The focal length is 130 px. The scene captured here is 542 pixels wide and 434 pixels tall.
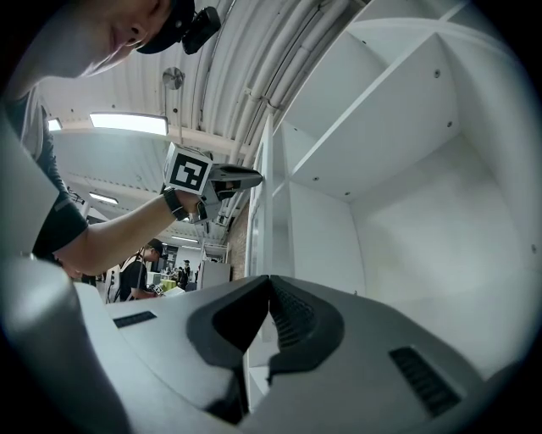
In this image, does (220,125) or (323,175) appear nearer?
(323,175)

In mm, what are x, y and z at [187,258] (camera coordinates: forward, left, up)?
(4286, 3237, -1766)

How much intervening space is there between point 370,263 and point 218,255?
3.528 metres

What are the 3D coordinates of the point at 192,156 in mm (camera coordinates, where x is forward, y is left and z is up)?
(172, 123, 89)

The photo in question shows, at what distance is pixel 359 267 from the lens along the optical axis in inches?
11.25

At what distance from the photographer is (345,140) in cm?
18.7

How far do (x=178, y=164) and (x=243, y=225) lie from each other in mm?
1952

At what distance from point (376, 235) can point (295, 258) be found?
23.7 cm

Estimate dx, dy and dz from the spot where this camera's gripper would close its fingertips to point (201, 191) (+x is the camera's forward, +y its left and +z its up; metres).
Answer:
(0.098, 0.115, 0.090)

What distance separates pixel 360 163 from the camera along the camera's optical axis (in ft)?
0.743

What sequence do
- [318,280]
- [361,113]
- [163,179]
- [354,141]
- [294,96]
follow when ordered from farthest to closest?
1. [163,179]
2. [294,96]
3. [318,280]
4. [354,141]
5. [361,113]

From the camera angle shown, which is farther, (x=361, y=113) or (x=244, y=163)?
(x=244, y=163)

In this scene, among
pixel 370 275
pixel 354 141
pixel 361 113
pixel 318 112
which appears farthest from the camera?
pixel 318 112

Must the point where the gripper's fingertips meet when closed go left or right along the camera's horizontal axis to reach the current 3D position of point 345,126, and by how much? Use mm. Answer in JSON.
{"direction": "right", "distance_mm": 127}

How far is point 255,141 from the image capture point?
3.741ft

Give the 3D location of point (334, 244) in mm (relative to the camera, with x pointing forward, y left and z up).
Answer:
(278, -148, -73)

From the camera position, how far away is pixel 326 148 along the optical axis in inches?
8.21

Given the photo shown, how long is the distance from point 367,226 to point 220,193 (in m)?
0.385

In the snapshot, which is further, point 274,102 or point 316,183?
point 274,102

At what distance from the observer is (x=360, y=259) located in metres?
0.298

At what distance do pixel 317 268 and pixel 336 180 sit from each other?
0.675 feet

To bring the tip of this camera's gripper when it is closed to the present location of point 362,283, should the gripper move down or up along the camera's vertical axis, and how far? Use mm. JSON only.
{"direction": "down", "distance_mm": 130}

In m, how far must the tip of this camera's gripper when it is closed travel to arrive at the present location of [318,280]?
0.172

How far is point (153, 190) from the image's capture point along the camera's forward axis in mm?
2393

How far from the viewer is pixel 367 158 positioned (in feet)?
0.701

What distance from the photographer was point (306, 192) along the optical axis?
303 mm

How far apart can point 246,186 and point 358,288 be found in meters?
0.369
